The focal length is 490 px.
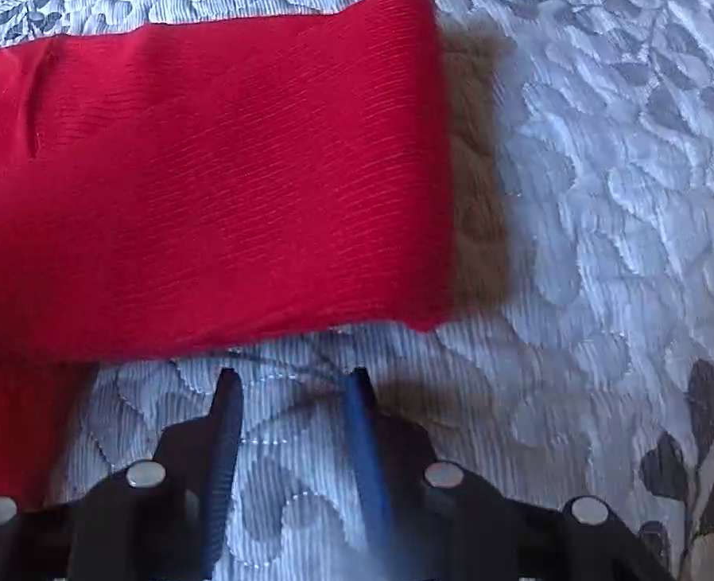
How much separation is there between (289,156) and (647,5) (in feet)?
0.665

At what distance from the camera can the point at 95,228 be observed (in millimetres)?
136

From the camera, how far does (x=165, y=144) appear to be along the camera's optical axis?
0.466 feet

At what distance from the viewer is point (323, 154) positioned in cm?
13.6

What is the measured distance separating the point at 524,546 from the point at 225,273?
10.2 centimetres

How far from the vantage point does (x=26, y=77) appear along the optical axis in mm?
210

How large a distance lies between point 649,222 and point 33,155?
26.2cm

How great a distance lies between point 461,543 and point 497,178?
12.2 cm

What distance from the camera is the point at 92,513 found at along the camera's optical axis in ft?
0.210

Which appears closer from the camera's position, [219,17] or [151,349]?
[151,349]

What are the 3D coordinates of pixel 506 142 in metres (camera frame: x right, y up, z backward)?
(0.054, 0.051, -0.161)

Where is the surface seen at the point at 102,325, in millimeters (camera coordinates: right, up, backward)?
(-78, -12, -136)

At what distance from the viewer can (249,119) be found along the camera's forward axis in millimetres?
143

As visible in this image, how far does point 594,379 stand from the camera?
0.436 ft

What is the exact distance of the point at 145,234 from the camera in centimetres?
13.6

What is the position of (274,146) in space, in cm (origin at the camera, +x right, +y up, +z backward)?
(-2.4, 4.3, -14.0)

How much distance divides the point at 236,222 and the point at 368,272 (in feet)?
0.137

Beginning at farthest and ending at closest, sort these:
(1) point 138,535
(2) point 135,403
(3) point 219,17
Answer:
(3) point 219,17 → (2) point 135,403 → (1) point 138,535

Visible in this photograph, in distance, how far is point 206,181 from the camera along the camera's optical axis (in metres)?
0.138

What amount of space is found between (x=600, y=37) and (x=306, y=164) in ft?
0.492

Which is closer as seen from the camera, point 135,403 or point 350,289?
point 350,289

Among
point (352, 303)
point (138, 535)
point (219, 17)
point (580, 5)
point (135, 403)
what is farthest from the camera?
point (219, 17)

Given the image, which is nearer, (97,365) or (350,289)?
(350,289)
